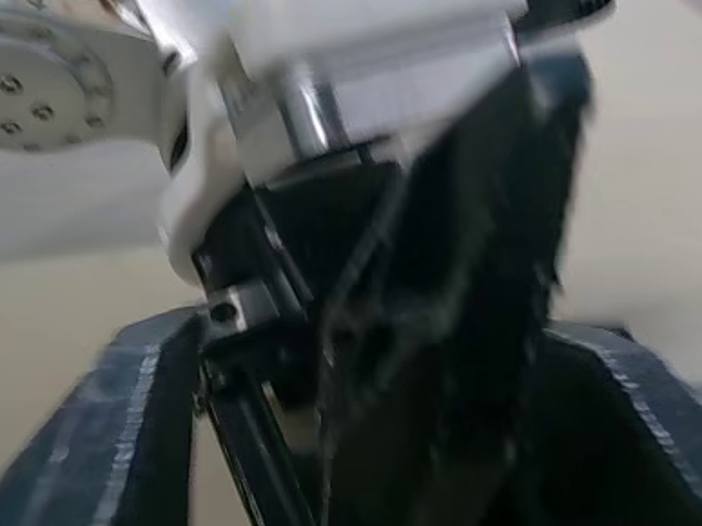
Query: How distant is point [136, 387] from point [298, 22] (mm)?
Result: That's roughly 62 millimeters.
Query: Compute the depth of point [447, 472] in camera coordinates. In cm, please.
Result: Around 7.3 centimeters.
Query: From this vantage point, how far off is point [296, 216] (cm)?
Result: Looks like 12.5 centimeters.
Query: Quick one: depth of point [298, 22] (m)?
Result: 0.106 meters or so.
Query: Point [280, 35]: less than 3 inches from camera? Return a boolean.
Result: false
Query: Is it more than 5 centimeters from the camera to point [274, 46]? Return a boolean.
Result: true
